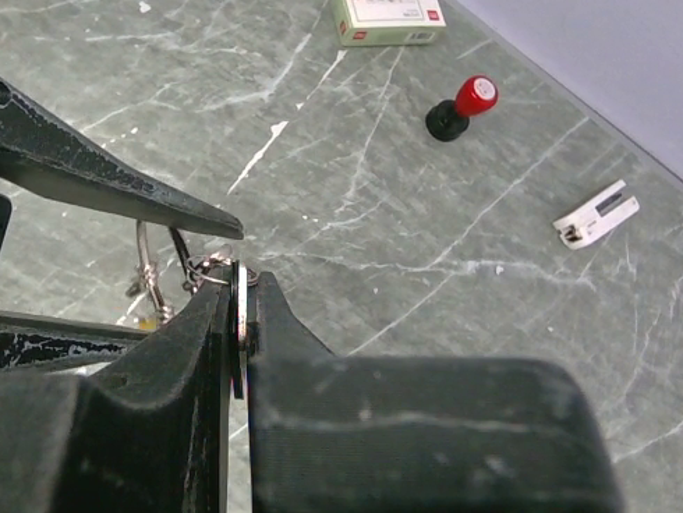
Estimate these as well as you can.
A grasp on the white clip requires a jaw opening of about 0.037 m.
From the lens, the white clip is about 0.567 m away.
